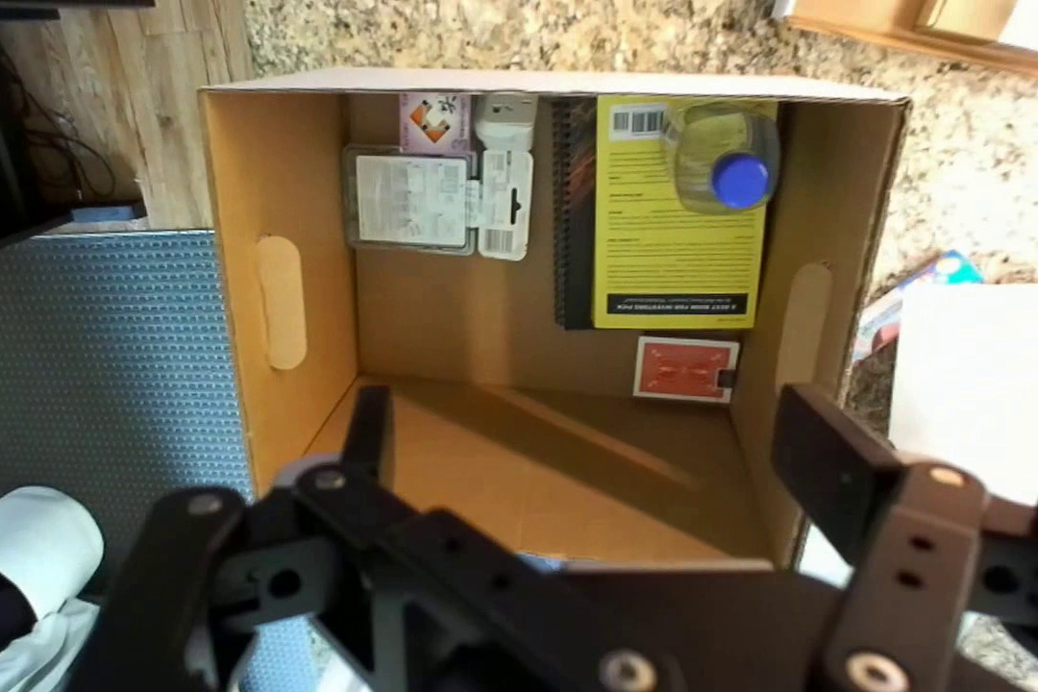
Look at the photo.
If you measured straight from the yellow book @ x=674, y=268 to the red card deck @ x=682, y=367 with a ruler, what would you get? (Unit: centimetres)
around 11 centimetres
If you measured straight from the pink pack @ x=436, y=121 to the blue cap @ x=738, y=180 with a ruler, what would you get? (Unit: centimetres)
around 27 centimetres
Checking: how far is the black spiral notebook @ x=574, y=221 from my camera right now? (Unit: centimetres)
around 65 centimetres
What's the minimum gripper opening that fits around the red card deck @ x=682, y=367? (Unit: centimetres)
around 6 centimetres
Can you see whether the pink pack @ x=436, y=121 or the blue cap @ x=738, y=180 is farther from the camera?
the pink pack
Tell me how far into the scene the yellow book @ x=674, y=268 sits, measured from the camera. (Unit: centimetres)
around 62 centimetres
